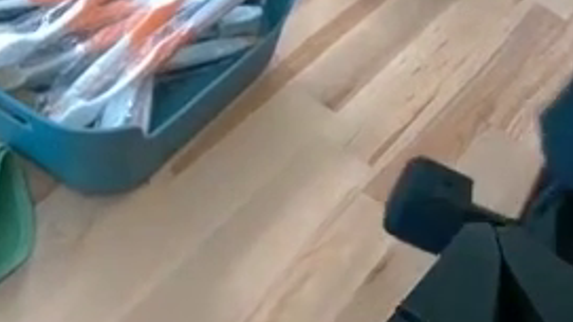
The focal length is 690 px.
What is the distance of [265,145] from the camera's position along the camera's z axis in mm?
490

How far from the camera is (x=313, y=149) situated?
0.492m

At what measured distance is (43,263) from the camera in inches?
16.59

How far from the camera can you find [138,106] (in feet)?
1.487

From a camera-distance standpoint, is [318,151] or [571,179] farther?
[318,151]

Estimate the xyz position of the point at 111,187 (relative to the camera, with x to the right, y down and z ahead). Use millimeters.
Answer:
(-102, 16, 442)

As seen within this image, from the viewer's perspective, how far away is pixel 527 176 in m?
0.495

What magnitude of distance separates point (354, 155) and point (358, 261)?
0.282 ft

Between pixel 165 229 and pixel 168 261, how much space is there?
22mm

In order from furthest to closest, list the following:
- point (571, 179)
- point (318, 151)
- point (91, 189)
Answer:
point (318, 151), point (91, 189), point (571, 179)

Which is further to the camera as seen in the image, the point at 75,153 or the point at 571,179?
the point at 75,153

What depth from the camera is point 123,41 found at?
0.459 metres

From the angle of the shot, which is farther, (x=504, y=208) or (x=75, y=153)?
(x=504, y=208)

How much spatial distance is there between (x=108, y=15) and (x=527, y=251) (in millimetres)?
419

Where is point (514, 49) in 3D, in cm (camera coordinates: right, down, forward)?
(20.2, -9.9, 58.4)

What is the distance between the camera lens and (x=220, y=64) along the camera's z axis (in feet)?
1.653

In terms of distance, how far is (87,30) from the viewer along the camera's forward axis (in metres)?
0.465

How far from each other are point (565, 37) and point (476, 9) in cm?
8.8

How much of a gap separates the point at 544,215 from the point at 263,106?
0.251 meters

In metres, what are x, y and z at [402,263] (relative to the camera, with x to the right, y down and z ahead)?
(0.076, 0.066, 0.439)

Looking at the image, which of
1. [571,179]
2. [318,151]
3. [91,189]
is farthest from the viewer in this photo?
[318,151]

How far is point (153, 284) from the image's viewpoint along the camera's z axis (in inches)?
16.48

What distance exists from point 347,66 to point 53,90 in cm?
21.3
